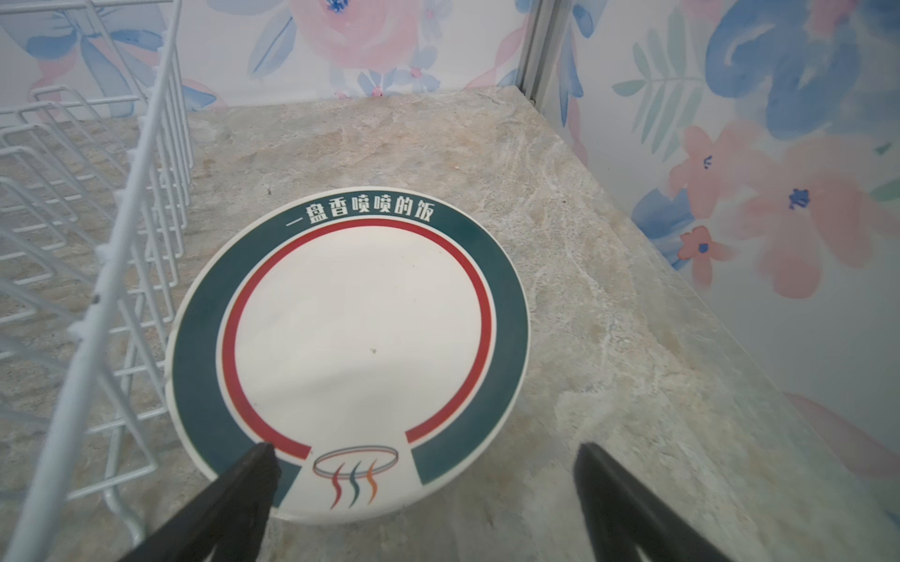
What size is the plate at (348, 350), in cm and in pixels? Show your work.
Actual size ≈ 17.2 cm
Edge pixels: (180, 438), (514, 271)
Apparent size = √((514 - 180)² + (438 - 271)²) = 373 px
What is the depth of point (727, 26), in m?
0.23
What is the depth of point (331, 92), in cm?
41.9
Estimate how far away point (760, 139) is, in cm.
22.5
